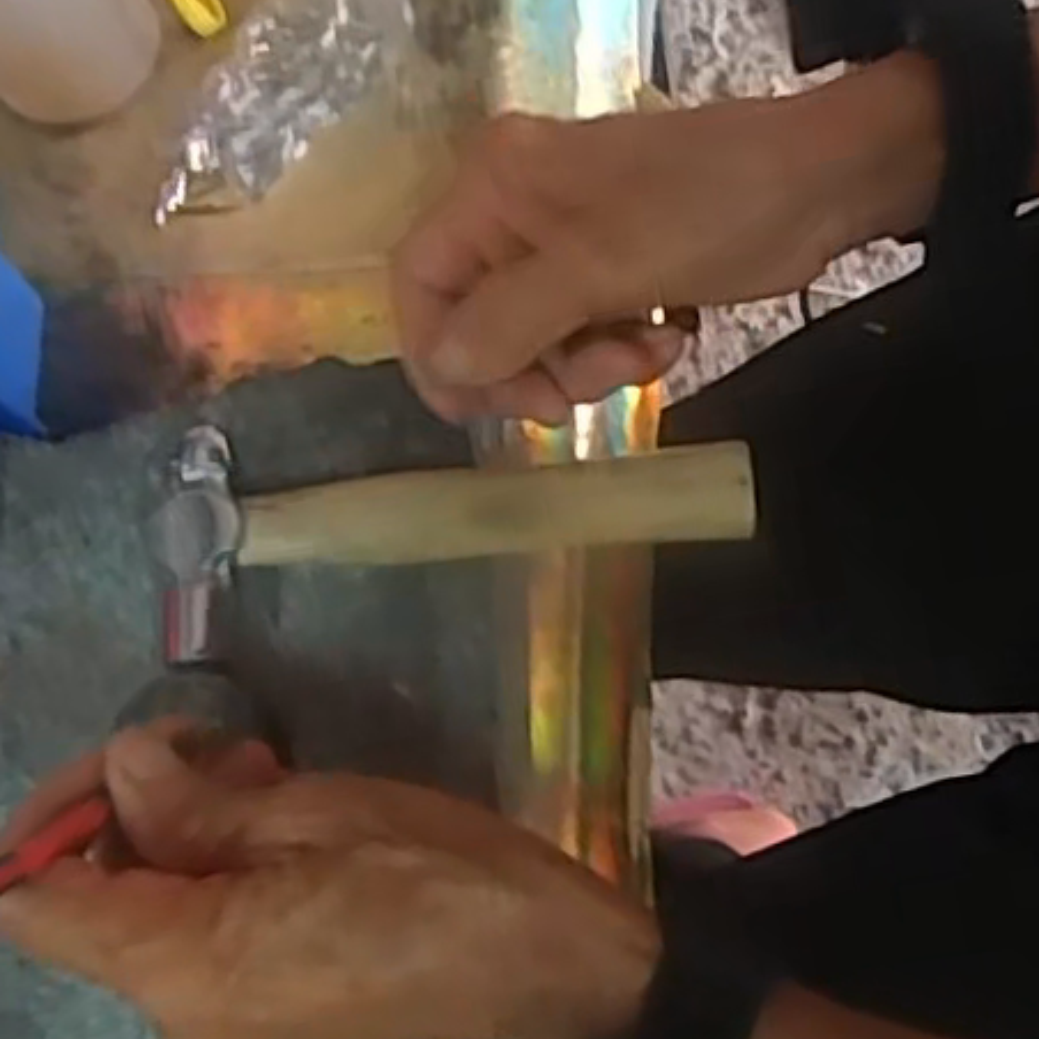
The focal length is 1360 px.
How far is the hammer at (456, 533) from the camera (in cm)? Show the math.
Edges: (157, 536), (751, 536)
Physical size across the line of sight ≈ 15.2 cm
Size in the image = 751 - 157 = 594 px
Depth = focal length · physical size / size in the image = 1360 · 15.2 / 594 = 34.8 cm
